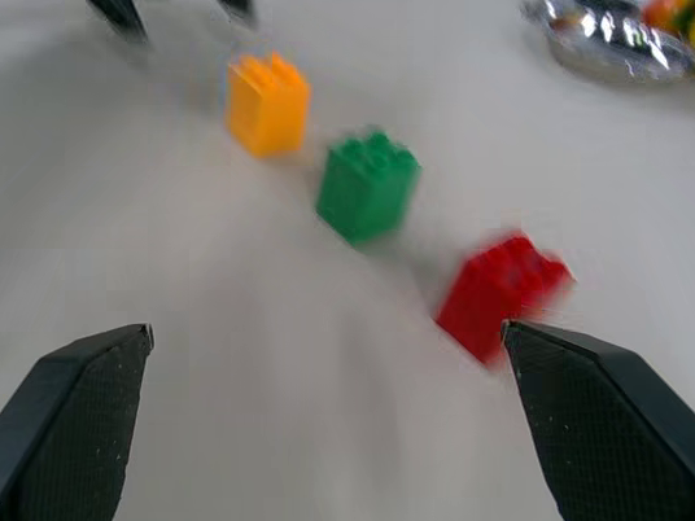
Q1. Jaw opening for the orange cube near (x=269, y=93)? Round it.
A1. About 0.04 m across.

